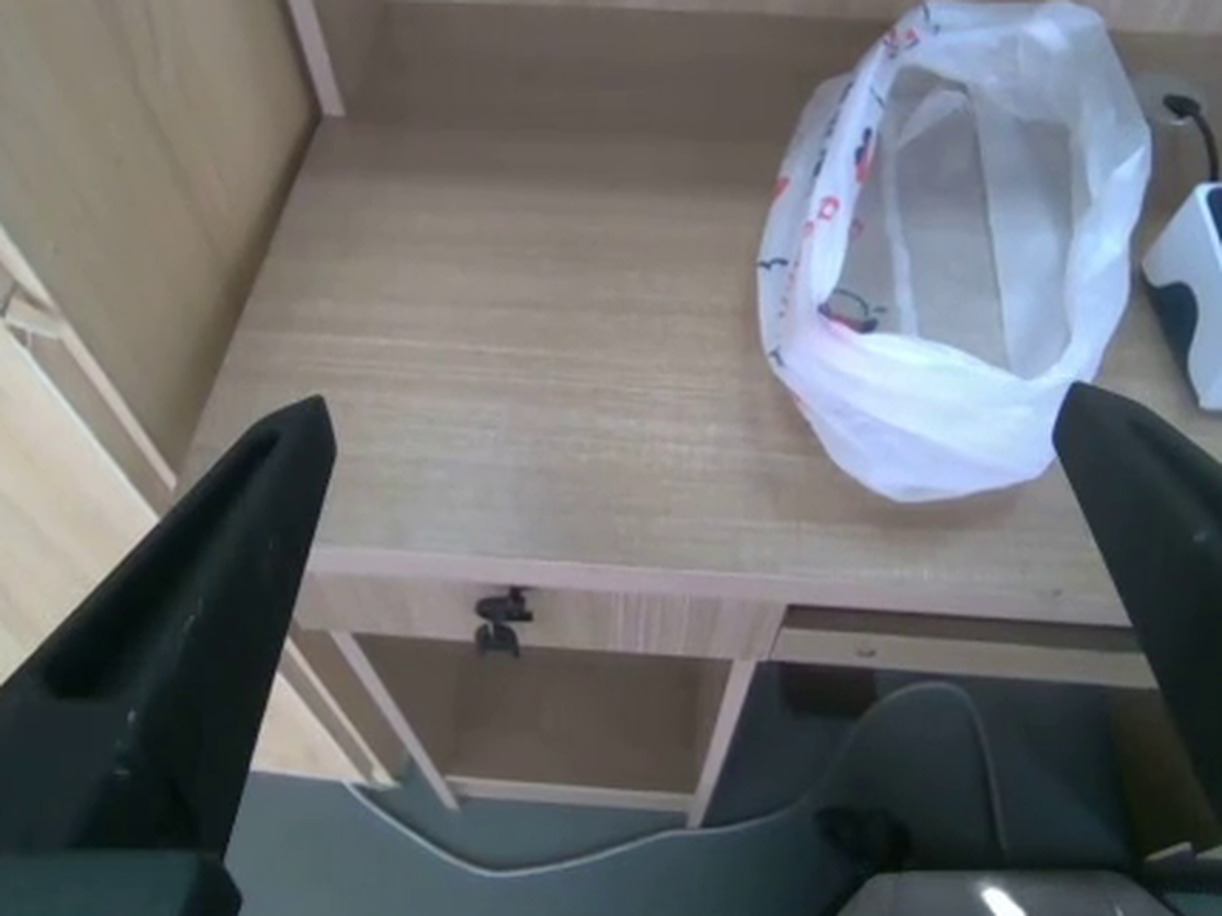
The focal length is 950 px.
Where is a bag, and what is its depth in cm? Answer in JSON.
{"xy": [959, 188], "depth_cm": 60.1}
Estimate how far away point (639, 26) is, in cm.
71.1
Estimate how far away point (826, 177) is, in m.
0.472
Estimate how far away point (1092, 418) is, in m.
0.122
